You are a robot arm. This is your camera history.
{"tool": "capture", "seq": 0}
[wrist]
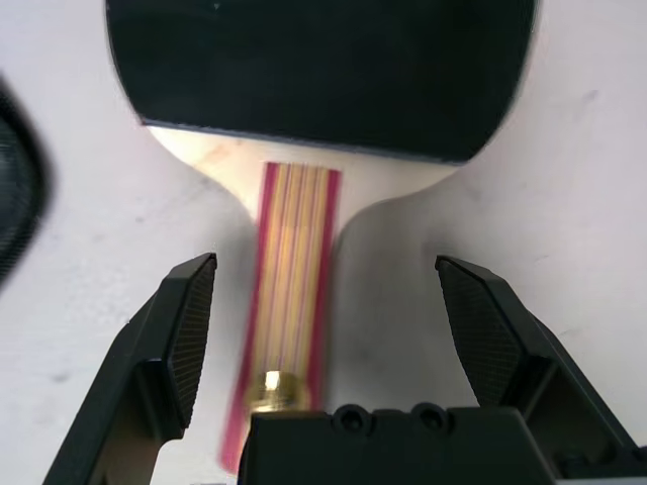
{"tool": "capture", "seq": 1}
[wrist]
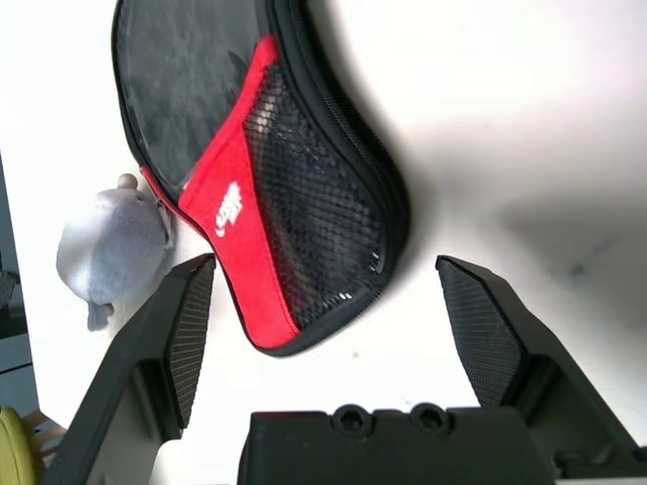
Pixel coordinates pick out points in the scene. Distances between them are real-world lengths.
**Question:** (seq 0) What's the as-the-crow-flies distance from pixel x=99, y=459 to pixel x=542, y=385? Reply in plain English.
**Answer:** Best guess: 8.6 cm.

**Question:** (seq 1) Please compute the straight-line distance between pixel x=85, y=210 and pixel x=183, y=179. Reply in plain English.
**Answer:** My estimate is 8.3 cm.

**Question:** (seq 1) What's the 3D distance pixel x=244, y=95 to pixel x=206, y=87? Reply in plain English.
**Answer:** approx 3.9 cm

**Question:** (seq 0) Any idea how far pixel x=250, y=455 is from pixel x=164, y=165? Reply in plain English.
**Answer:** It's about 12.6 cm.

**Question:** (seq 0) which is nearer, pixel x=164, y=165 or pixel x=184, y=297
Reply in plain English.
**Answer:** Going with pixel x=184, y=297.

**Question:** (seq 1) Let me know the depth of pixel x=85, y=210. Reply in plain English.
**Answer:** Pixel x=85, y=210 sits about 28.2 cm away.

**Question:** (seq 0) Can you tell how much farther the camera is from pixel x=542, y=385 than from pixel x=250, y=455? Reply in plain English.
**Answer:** It's 2.8 cm farther away.

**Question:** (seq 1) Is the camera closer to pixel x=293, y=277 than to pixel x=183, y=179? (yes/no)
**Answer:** Yes.

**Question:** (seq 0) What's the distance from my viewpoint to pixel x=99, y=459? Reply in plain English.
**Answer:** Estimated at 6.1 cm.

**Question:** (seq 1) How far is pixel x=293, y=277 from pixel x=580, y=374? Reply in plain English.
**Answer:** That's roughly 14.1 cm.

